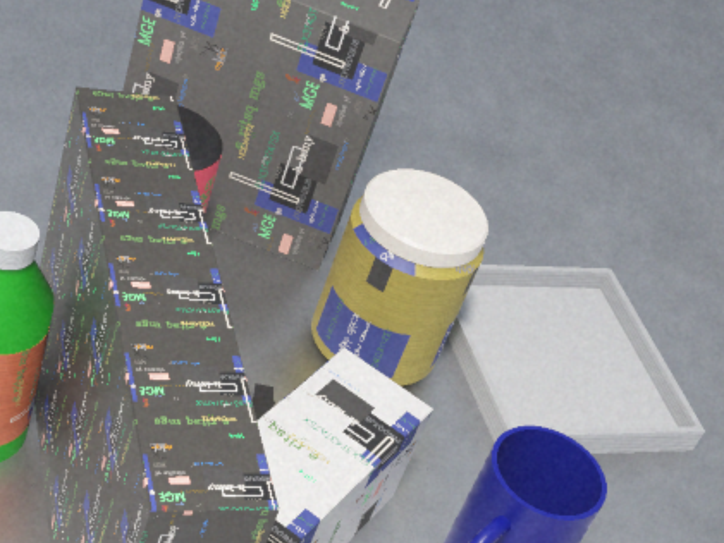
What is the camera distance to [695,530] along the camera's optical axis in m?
0.920

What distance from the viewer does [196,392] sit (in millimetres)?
622

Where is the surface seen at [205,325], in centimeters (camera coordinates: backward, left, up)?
(-65.6, 7.1, -2.5)

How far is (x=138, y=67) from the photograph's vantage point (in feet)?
3.093

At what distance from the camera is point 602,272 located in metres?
1.070

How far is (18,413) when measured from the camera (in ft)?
2.566

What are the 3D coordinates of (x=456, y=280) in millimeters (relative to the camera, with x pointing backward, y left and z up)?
(-881, -58, -6)

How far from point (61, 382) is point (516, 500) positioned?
0.247 m

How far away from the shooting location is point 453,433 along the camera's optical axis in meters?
0.922

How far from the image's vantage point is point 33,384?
0.779m

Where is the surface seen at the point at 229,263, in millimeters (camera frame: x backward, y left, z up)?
(-985, 90, 5)

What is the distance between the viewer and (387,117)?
118.1 cm

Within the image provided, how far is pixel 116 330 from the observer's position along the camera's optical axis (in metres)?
0.643
